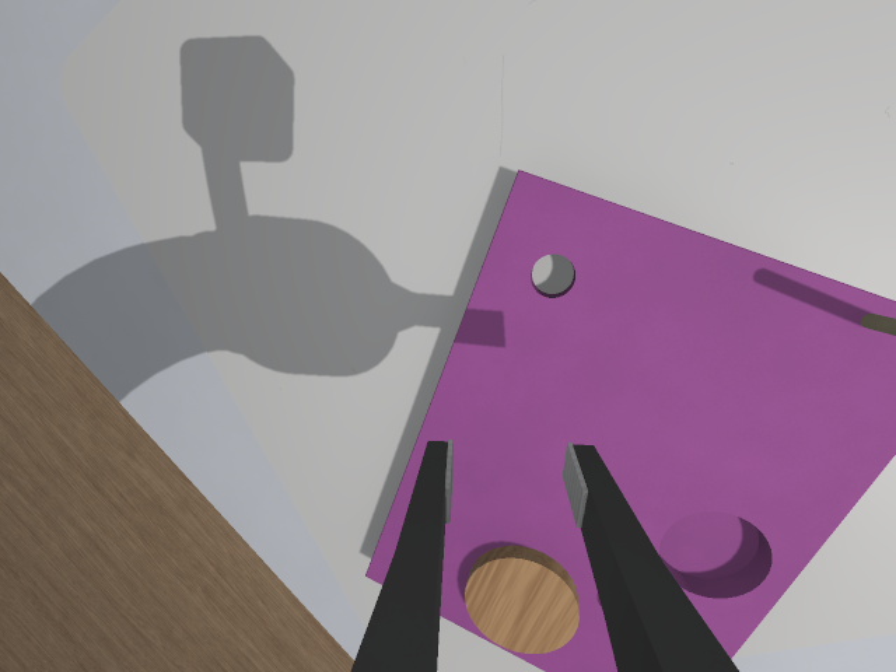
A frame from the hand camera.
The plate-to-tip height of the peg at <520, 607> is 0.8 centimeters.
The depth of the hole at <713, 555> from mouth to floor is 1.1 centimeters.
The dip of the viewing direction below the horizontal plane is 71°.
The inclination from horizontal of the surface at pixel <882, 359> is 0°.
